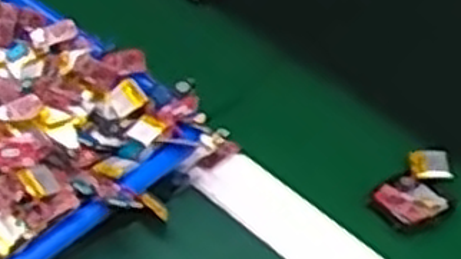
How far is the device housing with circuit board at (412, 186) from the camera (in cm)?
58.5
